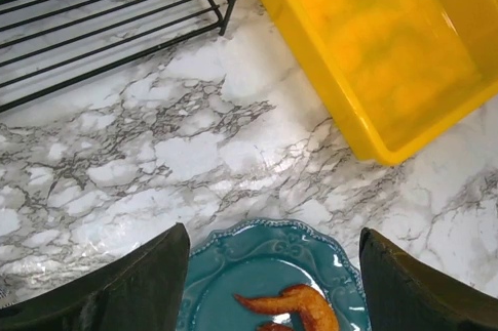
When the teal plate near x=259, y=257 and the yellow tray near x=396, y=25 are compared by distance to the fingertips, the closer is the teal plate.
